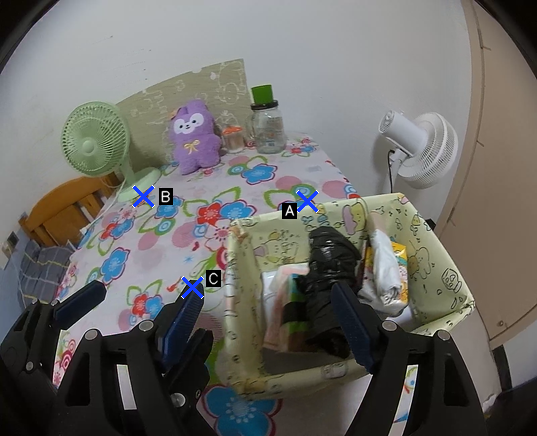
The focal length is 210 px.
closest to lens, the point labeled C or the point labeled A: point labeled C
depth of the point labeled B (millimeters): 505
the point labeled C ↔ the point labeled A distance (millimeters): 304
